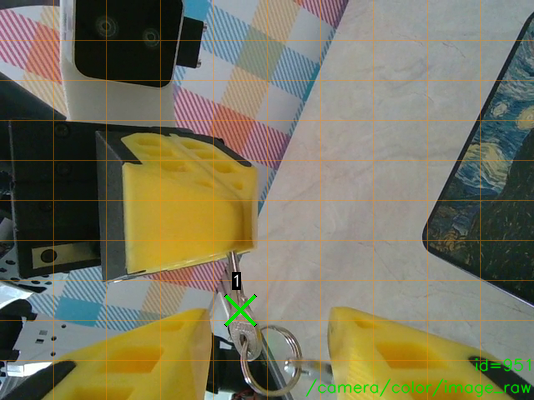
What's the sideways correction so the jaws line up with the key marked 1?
0.009 m left
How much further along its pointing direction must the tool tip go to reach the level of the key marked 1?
About 0.009 m
